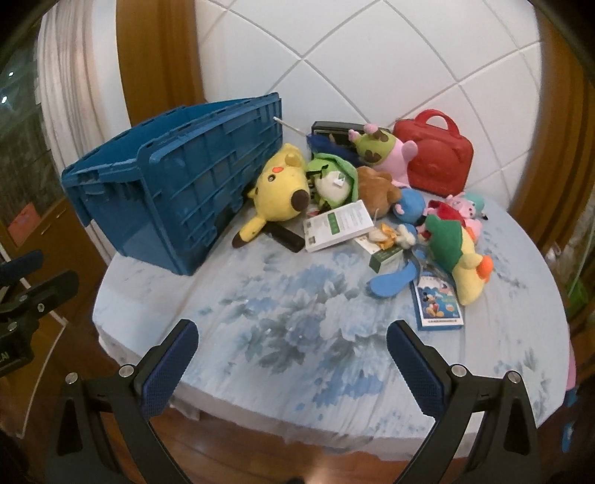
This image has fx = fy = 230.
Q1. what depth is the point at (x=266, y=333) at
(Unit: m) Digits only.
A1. 0.379

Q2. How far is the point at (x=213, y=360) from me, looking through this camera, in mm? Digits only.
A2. 340

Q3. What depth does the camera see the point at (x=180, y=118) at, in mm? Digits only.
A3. 678

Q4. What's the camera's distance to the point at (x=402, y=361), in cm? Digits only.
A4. 9.0

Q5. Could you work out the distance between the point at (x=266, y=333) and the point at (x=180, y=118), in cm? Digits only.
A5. 80.1

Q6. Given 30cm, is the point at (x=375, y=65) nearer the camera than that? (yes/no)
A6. no

